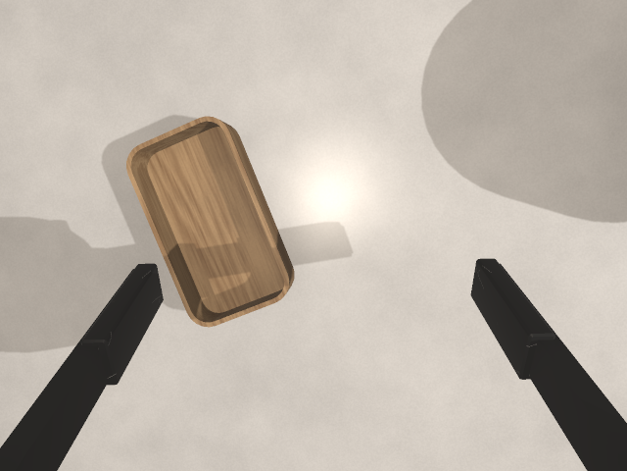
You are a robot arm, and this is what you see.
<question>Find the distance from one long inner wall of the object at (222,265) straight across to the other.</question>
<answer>roughly 3.9 centimetres</answer>
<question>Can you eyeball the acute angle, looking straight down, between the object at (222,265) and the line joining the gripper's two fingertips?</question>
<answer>roughly 69 deg</answer>
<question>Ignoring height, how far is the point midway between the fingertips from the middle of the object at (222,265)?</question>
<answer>roughly 4.7 centimetres</answer>
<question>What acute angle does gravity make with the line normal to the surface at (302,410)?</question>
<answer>roughly 0 deg</answer>
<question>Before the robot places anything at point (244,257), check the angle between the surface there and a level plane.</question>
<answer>roughly 0 deg</answer>
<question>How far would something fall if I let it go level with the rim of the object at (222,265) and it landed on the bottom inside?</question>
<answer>roughly 1.4 centimetres</answer>
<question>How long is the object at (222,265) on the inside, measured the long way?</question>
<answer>roughly 7.2 centimetres</answer>
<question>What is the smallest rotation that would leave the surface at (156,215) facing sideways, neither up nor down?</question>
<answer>roughly 1 deg</answer>
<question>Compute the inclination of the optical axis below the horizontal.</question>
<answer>roughly 82 deg</answer>
